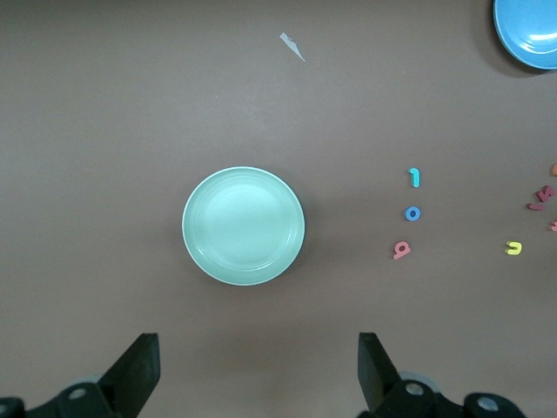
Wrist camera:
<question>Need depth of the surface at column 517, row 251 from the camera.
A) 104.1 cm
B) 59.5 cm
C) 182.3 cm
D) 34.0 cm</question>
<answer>B</answer>
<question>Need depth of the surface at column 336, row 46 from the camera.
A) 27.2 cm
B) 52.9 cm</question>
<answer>B</answer>
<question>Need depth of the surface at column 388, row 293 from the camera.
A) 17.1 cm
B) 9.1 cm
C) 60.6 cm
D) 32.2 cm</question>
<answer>C</answer>
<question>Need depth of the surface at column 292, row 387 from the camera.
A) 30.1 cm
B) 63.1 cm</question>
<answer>B</answer>
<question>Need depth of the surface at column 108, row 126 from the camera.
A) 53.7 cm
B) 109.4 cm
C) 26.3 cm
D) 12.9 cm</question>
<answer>A</answer>
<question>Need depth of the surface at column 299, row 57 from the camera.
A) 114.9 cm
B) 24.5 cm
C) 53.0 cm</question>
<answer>C</answer>
